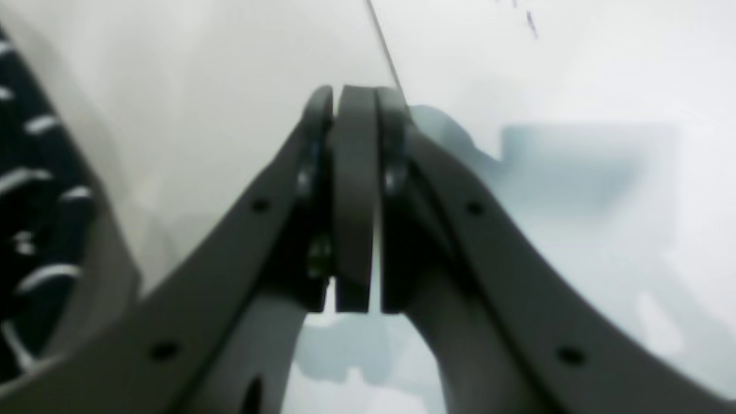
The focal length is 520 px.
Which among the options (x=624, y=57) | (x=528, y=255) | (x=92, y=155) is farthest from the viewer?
(x=92, y=155)

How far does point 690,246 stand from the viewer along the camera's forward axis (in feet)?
0.440

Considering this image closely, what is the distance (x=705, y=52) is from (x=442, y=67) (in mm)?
61

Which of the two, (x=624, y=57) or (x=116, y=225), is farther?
(x=116, y=225)

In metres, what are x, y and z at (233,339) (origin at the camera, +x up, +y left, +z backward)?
(-0.015, 0.016, -0.062)

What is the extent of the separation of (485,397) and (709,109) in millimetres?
96

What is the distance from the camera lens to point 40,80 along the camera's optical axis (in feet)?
0.537

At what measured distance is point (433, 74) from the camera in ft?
0.439

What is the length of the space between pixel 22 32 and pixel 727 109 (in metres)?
0.201

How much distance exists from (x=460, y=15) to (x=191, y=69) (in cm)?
7.9

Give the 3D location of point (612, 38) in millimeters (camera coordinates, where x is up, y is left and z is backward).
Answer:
(40, -58, -121)

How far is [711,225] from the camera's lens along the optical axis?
5.15 inches

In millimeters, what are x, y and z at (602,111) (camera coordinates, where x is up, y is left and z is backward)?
(24, -58, -127)

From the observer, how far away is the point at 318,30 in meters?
0.137

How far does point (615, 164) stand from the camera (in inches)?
5.16

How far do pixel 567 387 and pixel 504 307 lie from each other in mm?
12

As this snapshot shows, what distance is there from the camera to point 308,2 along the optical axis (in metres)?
0.135

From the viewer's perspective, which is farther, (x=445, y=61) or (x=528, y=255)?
(x=445, y=61)

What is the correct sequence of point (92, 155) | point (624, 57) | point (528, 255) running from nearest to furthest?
point (528, 255) < point (624, 57) < point (92, 155)

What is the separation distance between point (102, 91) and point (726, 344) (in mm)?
194

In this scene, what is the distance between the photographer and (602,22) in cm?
12.0

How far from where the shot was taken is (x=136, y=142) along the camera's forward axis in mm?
163
